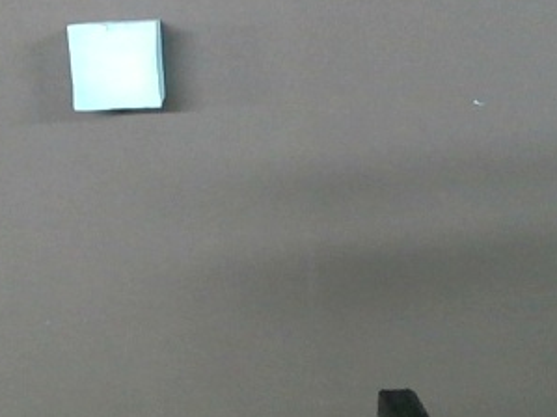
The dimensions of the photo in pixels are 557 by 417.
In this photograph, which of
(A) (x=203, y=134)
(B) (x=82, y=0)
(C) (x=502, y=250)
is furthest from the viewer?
(C) (x=502, y=250)

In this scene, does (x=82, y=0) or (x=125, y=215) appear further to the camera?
(x=125, y=215)

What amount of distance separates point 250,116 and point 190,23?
0.085 m

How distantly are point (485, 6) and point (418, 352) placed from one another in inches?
11.34

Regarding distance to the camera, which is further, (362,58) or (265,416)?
(265,416)

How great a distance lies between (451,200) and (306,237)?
0.395 ft

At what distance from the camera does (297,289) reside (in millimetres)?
603

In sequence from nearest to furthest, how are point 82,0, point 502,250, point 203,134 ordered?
1. point 82,0
2. point 203,134
3. point 502,250

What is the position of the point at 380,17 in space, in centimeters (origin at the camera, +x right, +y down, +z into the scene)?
(7.7, -14.5, 54.8)

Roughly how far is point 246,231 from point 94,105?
16.4 centimetres

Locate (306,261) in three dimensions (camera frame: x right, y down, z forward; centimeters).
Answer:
(2.2, 4.3, 59.7)

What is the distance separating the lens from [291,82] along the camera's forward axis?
21.86 inches

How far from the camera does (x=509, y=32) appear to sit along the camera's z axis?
0.561 m

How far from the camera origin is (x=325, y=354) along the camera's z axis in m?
0.623

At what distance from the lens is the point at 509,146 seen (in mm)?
587

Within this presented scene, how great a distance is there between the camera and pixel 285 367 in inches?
24.51

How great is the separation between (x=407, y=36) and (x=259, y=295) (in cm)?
23.7

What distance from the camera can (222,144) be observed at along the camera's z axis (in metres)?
0.563

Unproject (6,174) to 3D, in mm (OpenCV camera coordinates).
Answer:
(-215, -27, 553)

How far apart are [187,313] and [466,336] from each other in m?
0.236

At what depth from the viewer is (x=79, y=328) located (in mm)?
595

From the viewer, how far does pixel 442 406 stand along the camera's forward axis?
647mm
